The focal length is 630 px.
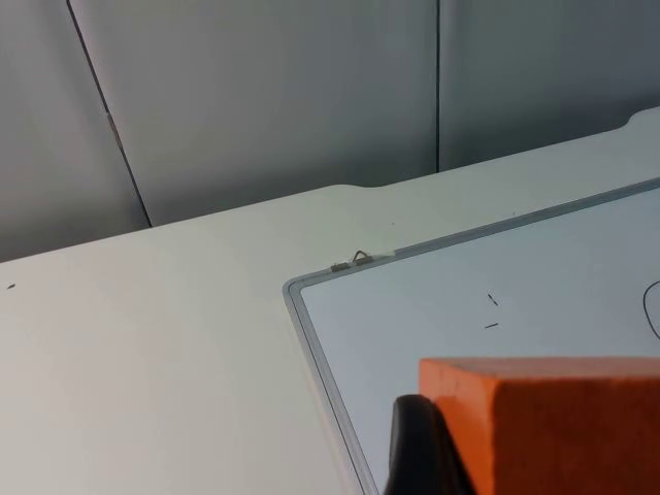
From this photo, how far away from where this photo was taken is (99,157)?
775mm

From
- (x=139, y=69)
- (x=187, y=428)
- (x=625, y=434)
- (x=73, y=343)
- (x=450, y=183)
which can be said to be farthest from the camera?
(x=450, y=183)

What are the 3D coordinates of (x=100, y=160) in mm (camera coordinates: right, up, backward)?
(-283, 121, -778)

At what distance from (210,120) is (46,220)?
248mm

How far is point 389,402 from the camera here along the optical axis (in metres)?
0.52

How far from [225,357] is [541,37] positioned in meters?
0.56

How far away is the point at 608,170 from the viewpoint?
768 mm

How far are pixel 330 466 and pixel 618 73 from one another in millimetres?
685

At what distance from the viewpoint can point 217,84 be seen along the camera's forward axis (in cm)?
74.8

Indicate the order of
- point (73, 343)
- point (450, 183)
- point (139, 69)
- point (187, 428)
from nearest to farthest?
point (187, 428), point (73, 343), point (139, 69), point (450, 183)

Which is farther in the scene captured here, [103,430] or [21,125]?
[21,125]

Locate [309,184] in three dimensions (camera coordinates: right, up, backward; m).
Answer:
(-0.031, 0.103, -0.862)

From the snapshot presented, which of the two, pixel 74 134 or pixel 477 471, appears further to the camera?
pixel 74 134

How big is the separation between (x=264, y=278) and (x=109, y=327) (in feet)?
0.54

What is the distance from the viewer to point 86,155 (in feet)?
2.53

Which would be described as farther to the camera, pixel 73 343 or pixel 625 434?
pixel 73 343

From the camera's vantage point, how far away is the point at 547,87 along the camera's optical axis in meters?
0.85

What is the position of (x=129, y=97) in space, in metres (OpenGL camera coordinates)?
(-0.235, 0.188, -0.737)

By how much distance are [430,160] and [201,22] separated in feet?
1.16

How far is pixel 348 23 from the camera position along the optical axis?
0.73 m

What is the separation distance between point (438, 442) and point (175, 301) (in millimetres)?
599

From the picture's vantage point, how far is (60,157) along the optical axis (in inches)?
30.10

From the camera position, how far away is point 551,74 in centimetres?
84.1
